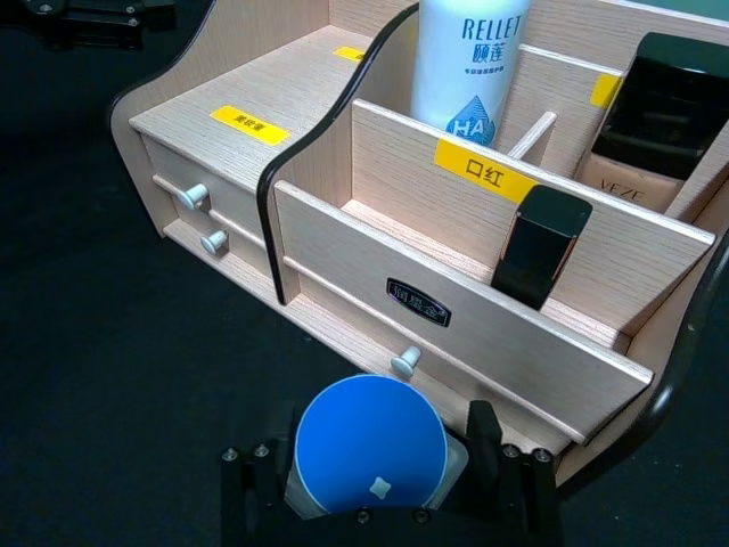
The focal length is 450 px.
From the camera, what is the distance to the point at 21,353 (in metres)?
0.241

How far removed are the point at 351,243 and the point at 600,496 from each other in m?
0.156

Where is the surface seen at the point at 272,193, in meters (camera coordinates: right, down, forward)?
(-0.039, -0.036, 0.198)

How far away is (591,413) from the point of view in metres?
0.158

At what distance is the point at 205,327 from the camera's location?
253 mm

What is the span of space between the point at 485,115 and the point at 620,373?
120mm

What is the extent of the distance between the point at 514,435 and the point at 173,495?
0.155 metres

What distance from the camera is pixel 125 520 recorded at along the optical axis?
0.189 meters

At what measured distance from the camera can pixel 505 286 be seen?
0.159 meters

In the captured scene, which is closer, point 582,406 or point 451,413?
point 582,406

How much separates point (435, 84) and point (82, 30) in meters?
0.209

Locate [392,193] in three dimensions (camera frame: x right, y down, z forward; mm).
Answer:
(16, -42, 235)

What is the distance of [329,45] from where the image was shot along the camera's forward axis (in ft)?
1.010

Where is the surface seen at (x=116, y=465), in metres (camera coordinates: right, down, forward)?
(-0.112, 0.088, 0.204)

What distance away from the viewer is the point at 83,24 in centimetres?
25.1

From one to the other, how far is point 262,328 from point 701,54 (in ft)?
0.743

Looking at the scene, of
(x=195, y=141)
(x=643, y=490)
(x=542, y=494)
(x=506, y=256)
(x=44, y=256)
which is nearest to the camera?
(x=542, y=494)

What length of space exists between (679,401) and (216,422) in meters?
0.230

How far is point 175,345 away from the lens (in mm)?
245

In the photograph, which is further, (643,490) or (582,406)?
(643,490)

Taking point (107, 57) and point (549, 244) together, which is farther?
point (107, 57)

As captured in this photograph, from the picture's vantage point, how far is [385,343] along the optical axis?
0.765 feet

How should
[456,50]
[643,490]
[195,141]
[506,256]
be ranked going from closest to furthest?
[506,256], [456,50], [643,490], [195,141]
